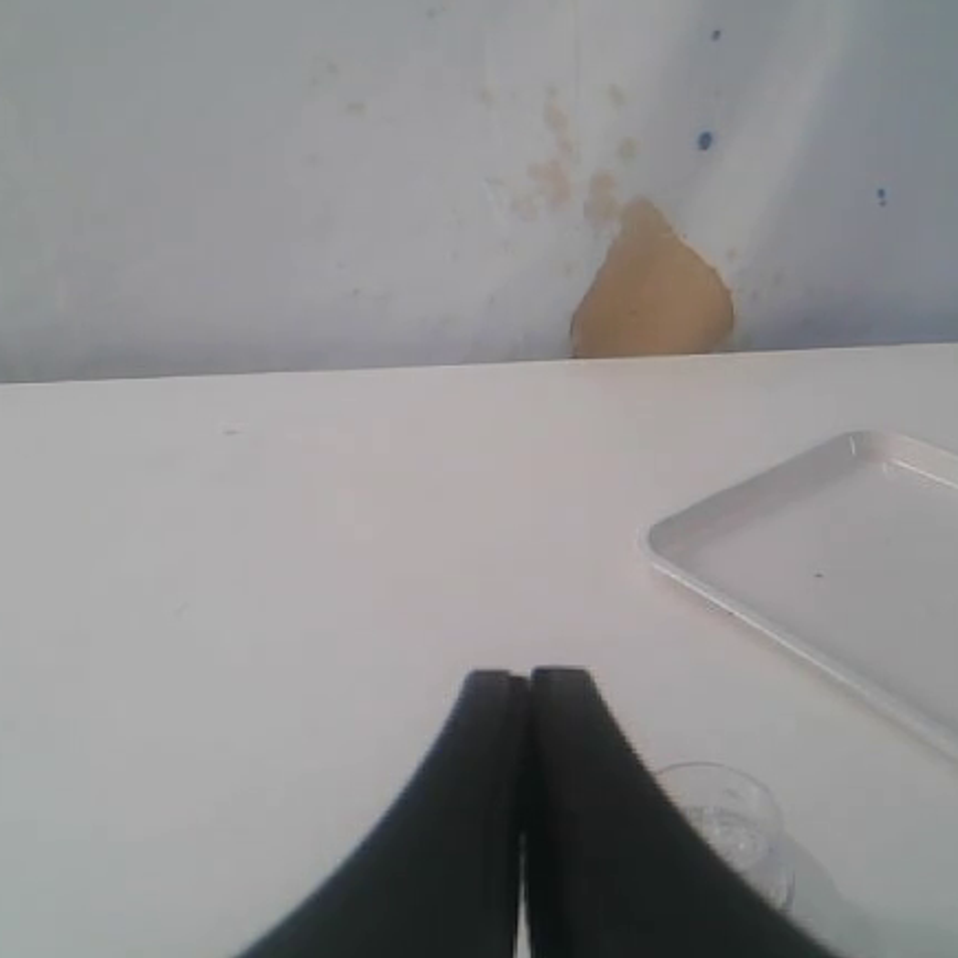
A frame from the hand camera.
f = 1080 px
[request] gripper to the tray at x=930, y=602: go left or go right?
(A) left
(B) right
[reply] (B) right
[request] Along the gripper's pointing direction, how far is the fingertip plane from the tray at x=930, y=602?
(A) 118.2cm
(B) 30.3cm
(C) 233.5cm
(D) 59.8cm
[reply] (B) 30.3cm
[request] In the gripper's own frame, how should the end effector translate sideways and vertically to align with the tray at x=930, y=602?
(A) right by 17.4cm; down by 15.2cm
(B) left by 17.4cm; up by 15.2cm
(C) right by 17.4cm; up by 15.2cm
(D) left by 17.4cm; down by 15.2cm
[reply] (A) right by 17.4cm; down by 15.2cm
